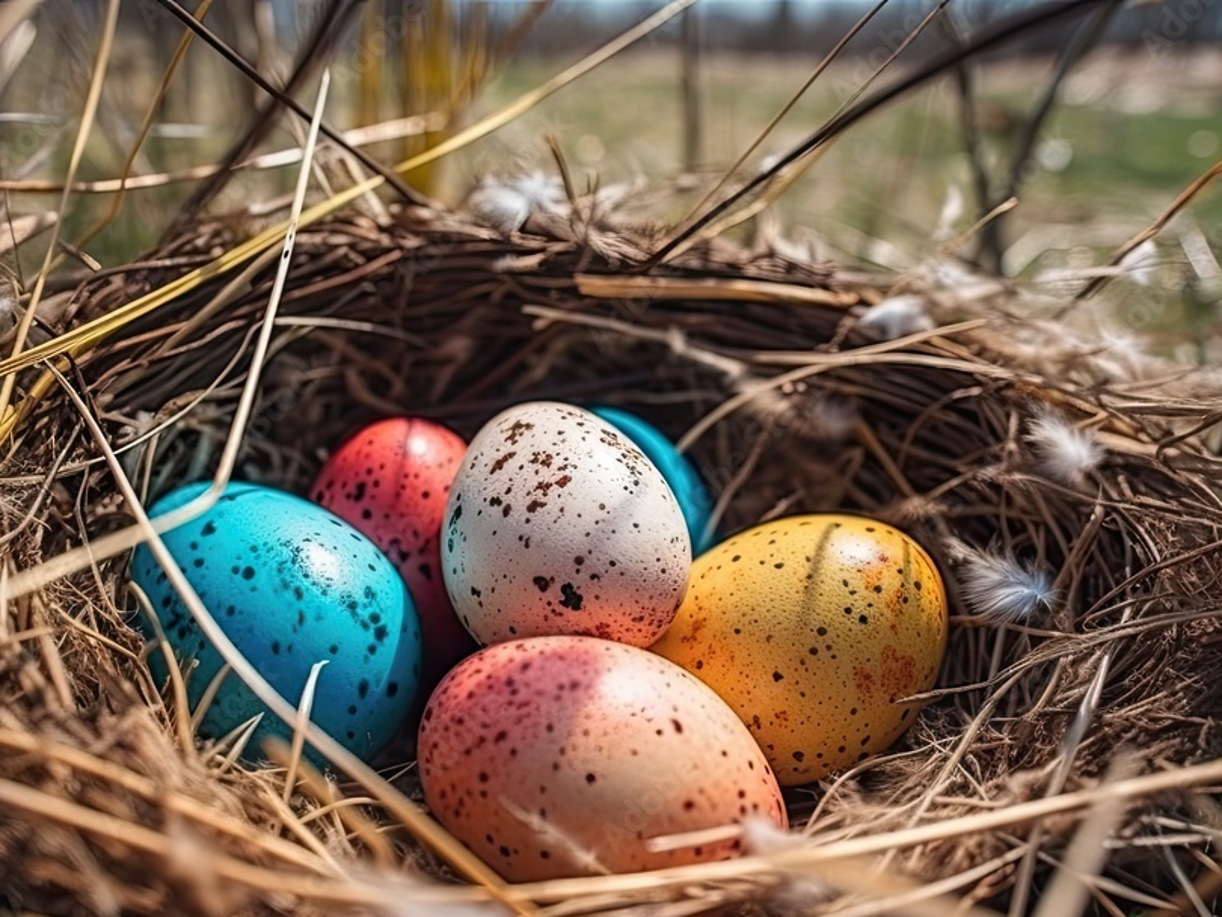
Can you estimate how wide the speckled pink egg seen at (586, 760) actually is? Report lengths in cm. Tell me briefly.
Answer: 3.5 centimeters or so.
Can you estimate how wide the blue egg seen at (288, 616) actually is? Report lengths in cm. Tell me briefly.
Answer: Close to 4.3 centimeters.
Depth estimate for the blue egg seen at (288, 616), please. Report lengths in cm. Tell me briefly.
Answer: I'd estimate 23.3 centimeters.
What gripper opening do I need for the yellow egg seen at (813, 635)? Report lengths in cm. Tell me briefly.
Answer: The yellow egg seen at (813, 635): about 4.6 centimeters.
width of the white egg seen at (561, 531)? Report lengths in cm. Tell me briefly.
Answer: It measures about 4.2 centimeters.
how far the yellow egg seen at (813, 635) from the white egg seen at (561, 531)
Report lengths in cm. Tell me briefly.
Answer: Close to 4.6 centimeters.
